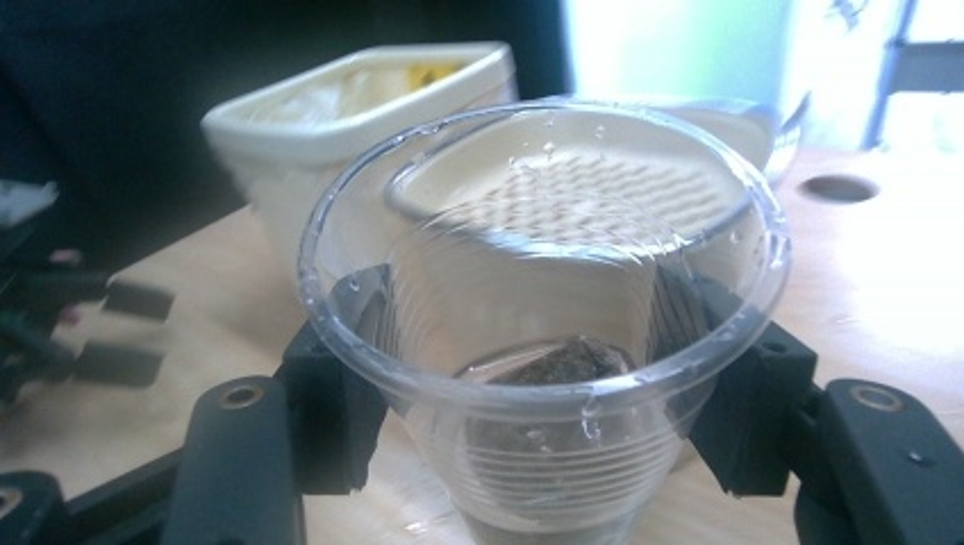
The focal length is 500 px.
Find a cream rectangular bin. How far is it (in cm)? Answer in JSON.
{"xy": [285, 132], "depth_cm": 25.1}
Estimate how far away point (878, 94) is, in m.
1.507
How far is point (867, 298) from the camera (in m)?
0.286
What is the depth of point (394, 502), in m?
0.229
